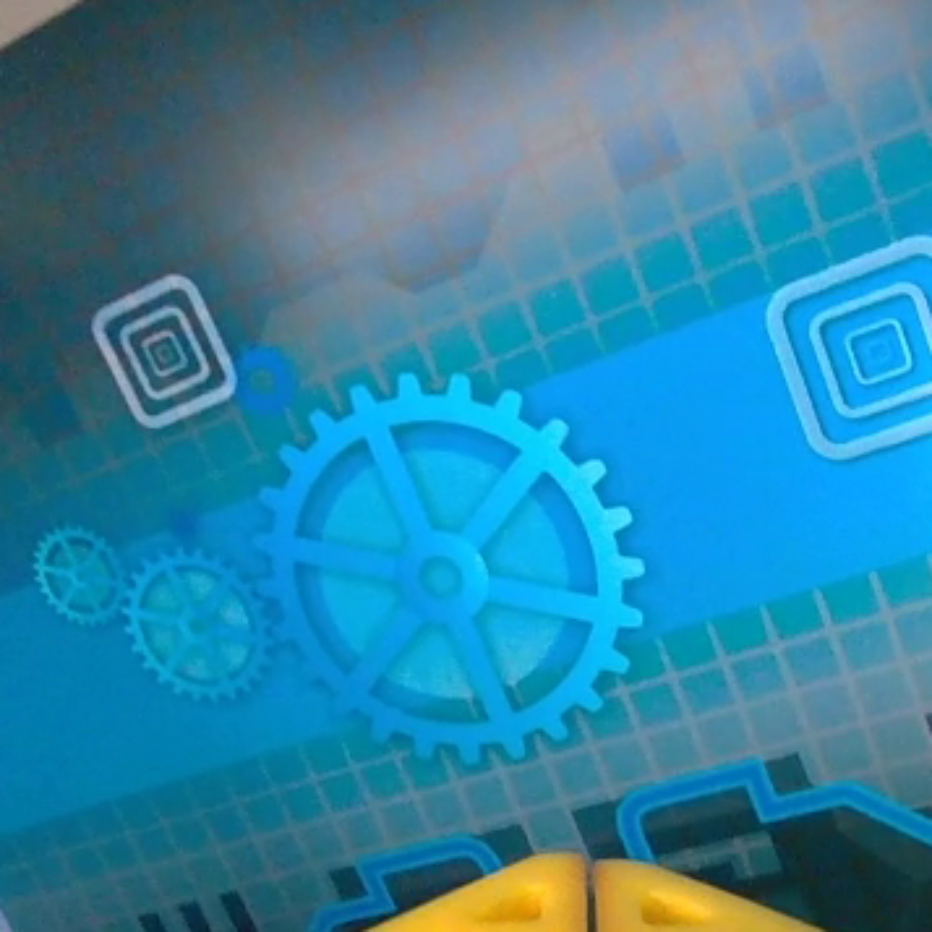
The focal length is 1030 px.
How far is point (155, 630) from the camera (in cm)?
78.6
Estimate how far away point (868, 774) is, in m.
0.697
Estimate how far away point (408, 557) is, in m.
0.726
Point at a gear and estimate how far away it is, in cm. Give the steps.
Position in the image: (447, 583)
Edge pixels: (349, 414), (565, 728)
Apparent size = √((565 - 349)² + (728 - 414)²) = 381 px
True size ≈ 26.9 cm
Distance = focal length × true size / apparent size = 1030 × 26.9 / 381 = 72.7 cm
